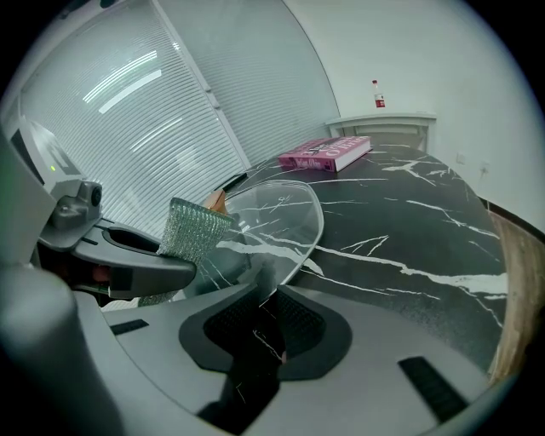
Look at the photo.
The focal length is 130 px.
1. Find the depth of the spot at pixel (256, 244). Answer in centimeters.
About 17.6cm.
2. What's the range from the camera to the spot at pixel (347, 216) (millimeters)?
About 146mm.
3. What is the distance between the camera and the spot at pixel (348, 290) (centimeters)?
About 8.8cm.
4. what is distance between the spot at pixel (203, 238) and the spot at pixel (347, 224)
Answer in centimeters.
About 15.8cm.
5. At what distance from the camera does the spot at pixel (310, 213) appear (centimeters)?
About 17.8cm.
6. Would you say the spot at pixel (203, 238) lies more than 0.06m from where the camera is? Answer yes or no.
Yes.
